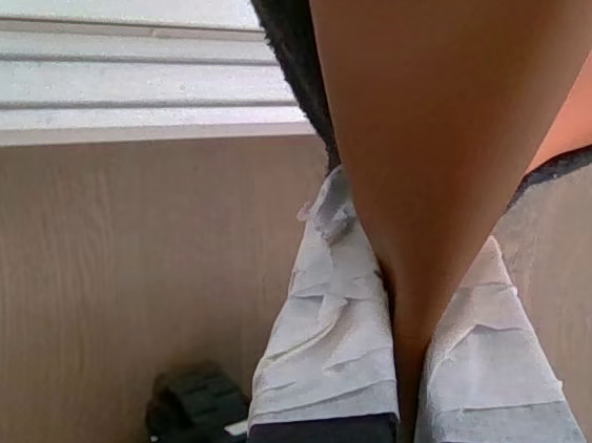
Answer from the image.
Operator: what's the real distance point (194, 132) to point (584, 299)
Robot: 821 millimetres
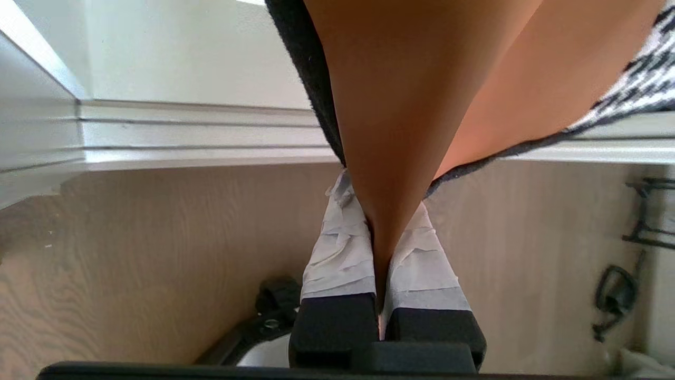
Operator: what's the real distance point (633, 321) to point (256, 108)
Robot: 2601 millimetres
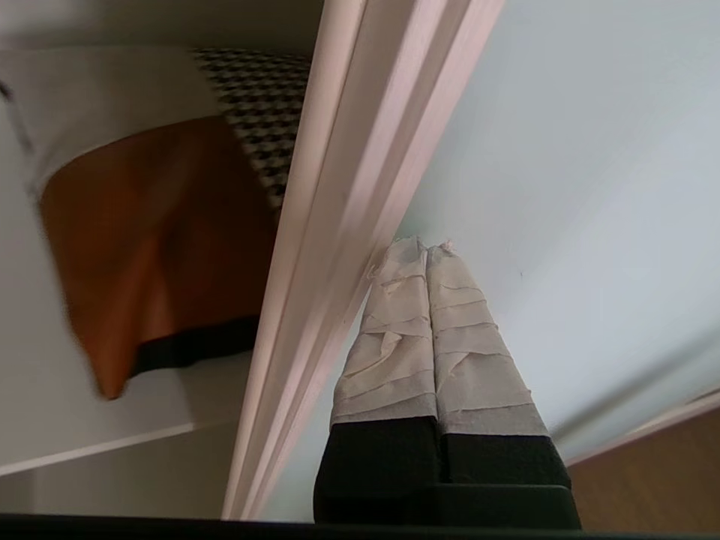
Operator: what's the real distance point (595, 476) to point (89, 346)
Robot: 1156 millimetres
